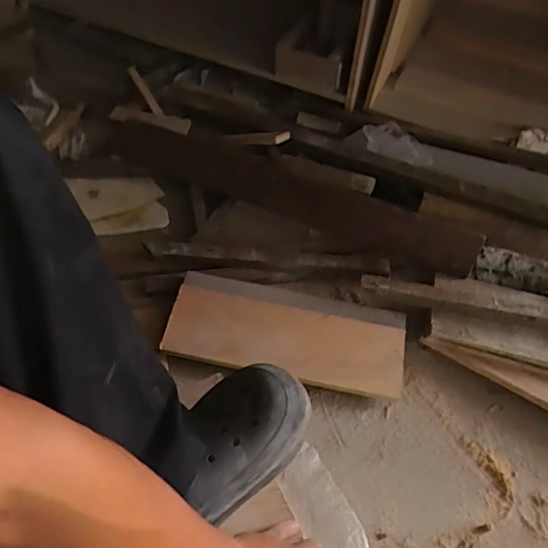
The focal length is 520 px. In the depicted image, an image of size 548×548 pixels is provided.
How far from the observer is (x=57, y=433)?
0.883ft

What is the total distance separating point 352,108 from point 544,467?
0.813 m

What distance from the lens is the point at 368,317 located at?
0.809m

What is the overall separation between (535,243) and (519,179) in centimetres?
20.1

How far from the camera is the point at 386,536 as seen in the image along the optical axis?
2.125 ft

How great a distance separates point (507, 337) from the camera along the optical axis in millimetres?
785

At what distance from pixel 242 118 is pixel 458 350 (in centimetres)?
70.0

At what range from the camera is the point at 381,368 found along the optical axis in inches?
30.05

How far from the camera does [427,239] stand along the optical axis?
873 millimetres

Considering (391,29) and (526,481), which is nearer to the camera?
(526,481)

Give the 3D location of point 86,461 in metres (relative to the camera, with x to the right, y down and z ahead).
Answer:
(-0.101, 0.101, 0.279)

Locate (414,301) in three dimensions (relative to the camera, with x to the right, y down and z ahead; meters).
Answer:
(0.220, 0.042, 0.809)

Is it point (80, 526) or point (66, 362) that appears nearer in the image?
point (80, 526)

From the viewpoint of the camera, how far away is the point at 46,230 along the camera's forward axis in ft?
0.968

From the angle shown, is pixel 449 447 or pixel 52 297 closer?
pixel 52 297

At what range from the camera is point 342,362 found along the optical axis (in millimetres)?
766

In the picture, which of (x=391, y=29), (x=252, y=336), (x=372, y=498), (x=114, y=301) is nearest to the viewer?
(x=114, y=301)

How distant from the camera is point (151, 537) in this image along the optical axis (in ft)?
1.063

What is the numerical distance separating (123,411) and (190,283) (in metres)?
0.412

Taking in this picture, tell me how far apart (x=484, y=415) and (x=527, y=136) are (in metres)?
0.636

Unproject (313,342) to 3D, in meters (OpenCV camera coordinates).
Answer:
(0.058, 0.102, 0.774)

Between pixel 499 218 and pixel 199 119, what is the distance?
0.658 meters

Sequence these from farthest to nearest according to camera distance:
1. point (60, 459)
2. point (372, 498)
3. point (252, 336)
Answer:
point (252, 336) > point (372, 498) > point (60, 459)
